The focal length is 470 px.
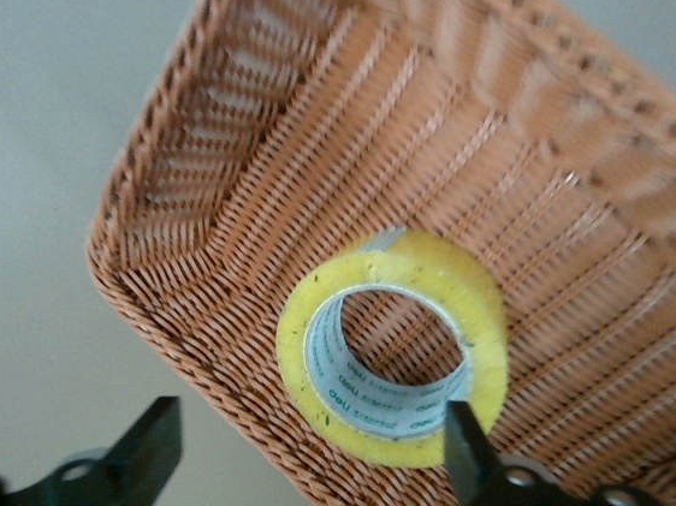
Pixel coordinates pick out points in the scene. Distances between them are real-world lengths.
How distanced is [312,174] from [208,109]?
66mm

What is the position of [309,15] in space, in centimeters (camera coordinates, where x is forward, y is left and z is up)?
(23.0, 1.4, 11.8)

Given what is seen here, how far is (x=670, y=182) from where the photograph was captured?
17.6 centimetres

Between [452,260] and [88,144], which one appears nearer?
[452,260]

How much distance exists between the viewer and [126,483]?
0.116 m

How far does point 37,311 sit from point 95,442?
0.123 m

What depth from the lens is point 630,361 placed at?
23.4cm

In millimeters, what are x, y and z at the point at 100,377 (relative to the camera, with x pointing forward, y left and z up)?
(378, 193, -102)

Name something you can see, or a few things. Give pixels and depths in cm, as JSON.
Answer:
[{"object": "tape", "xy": [392, 347], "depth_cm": 28.0}, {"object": "basket wall", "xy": [171, 284], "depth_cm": 28.1}]

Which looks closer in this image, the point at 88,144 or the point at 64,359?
the point at 88,144

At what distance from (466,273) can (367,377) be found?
98 millimetres

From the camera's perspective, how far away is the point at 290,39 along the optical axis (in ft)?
0.769

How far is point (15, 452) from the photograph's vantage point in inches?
17.46

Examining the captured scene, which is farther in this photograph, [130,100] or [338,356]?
[130,100]

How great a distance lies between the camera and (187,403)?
353 mm

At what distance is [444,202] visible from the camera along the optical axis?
0.806 feet

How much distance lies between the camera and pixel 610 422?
0.245 metres

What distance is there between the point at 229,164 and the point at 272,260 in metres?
0.063
